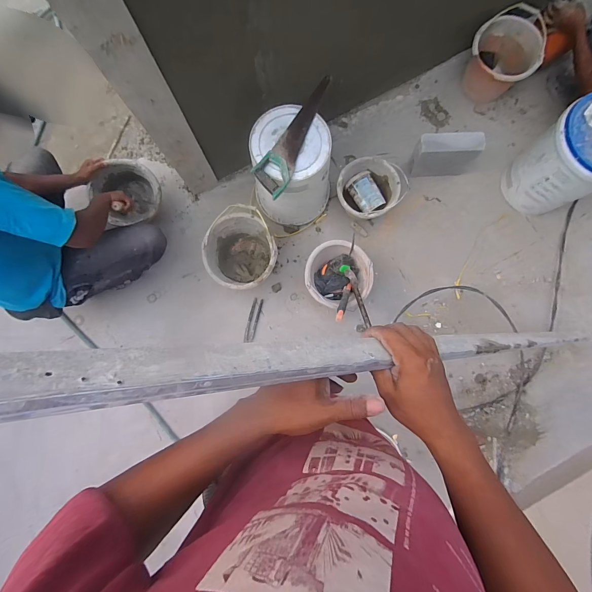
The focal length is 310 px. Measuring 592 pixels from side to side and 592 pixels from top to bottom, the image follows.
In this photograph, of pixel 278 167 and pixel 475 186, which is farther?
pixel 475 186

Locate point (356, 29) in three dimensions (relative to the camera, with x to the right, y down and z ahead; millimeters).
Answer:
(209, -930, 1083)

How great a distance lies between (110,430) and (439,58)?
2.09 metres

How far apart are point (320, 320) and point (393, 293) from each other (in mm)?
327

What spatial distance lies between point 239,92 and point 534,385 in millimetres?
1540

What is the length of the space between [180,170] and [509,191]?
1.33 metres

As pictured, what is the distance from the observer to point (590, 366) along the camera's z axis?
121.8 cm

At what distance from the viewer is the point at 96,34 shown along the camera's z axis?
2.155 ft

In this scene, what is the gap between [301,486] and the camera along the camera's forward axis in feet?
0.93

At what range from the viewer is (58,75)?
1300mm

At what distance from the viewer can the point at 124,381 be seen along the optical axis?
0.18 meters

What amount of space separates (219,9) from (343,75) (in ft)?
1.87

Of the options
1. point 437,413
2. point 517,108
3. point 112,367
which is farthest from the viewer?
point 517,108

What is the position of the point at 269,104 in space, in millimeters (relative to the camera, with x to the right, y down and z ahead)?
(-91, -666, 1081)

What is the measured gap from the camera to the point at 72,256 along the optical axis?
1.00 metres

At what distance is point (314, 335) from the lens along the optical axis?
1270mm

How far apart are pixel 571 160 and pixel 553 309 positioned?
56.3 centimetres

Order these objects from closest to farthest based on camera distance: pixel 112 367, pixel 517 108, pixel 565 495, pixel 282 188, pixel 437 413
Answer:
pixel 112 367 < pixel 437 413 < pixel 282 188 < pixel 565 495 < pixel 517 108

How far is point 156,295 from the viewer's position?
1306mm

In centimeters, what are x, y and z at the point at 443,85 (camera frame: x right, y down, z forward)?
(64.8, -92.4, 136.2)

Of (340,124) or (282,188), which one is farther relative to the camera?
(340,124)

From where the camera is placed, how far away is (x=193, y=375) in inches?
8.24

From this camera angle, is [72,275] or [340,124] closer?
[72,275]
